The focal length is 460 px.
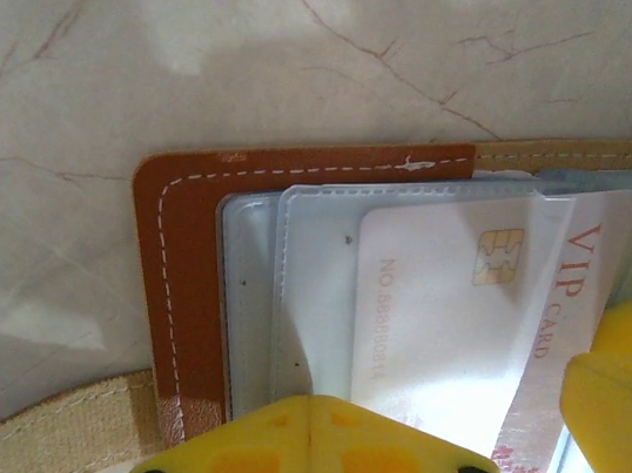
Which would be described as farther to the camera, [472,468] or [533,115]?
[533,115]

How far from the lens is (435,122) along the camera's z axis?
0.268 ft

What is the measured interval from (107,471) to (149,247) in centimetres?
5.3

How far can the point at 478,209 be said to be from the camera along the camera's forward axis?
8.0cm

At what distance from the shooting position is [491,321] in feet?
0.30

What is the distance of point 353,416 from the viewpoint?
79mm

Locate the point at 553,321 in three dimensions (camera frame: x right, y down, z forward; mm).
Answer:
(49, 17, 95)

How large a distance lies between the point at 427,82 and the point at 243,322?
5.1 cm

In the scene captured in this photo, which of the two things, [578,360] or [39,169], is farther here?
[578,360]

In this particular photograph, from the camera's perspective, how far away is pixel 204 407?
0.09 metres

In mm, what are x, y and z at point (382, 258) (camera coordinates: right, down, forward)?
(11, 4, 79)

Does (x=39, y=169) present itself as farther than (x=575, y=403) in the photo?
No

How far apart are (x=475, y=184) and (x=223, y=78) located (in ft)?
0.15

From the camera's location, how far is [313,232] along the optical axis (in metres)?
0.07

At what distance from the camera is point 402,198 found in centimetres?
7.6

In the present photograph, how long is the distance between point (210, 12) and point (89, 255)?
4.2 centimetres

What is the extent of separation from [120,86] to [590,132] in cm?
8.7

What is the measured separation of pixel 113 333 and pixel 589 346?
9.8 centimetres

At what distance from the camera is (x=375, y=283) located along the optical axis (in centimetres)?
8.1

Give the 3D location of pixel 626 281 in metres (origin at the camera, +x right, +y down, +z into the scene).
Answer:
(0.067, 0.010, 0.099)

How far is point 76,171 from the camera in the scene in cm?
6.7
